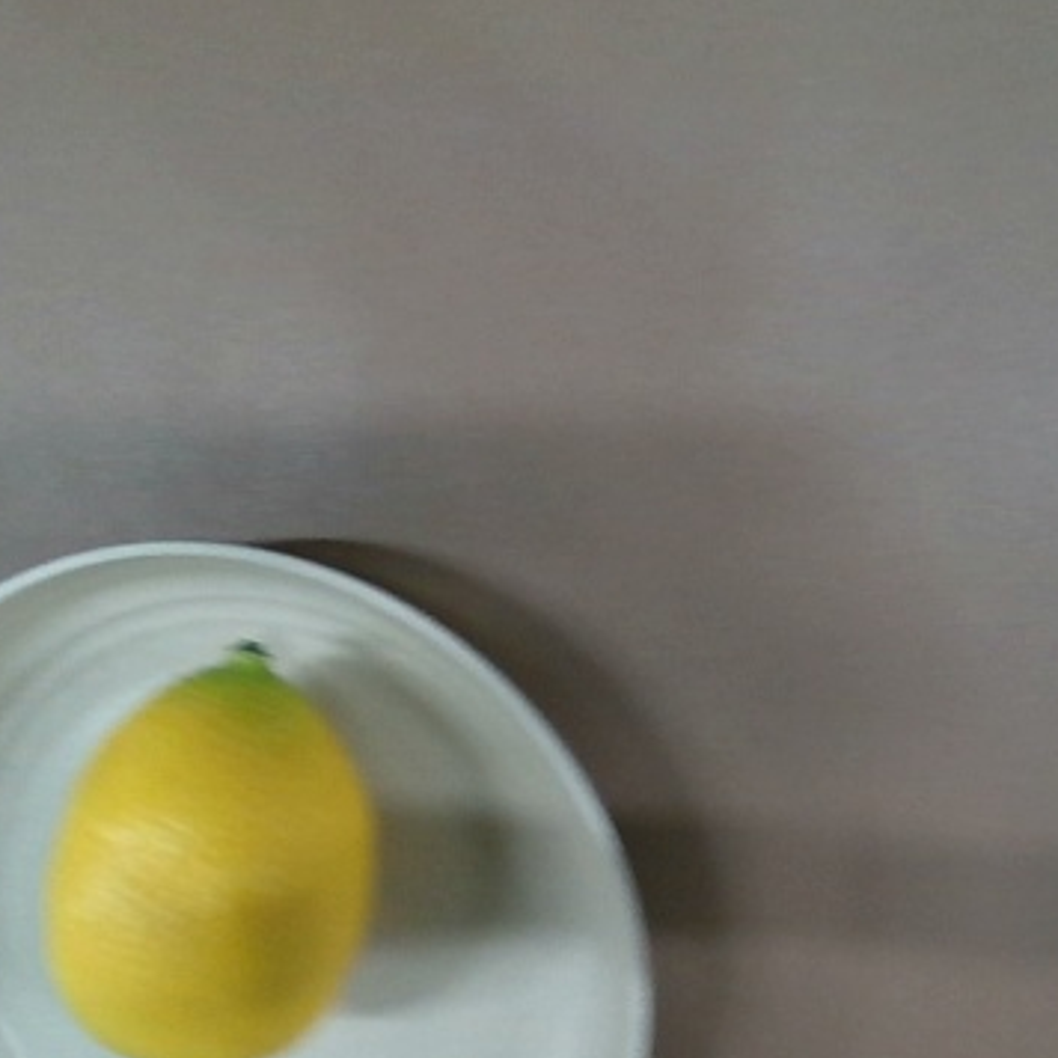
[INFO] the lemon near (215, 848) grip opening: 2.9 inches.
